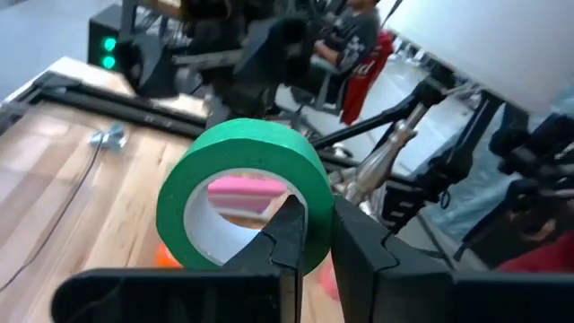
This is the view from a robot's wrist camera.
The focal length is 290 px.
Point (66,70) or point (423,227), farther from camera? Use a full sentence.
Comparing point (66,70) with point (423,227), the object at greater depth is point (423,227).
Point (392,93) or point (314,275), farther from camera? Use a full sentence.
Comparing point (392,93) with point (314,275), the object at greater depth is point (392,93).
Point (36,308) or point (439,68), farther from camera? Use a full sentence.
Comparing point (36,308) with point (439,68), the object at greater depth is point (439,68).
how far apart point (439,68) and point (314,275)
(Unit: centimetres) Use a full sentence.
Point (439,68) and point (314,275) are 39.8 cm apart.
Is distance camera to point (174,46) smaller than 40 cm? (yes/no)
yes
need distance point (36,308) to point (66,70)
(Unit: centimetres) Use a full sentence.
Point (36,308) and point (66,70) sit about 52.7 cm from each other.
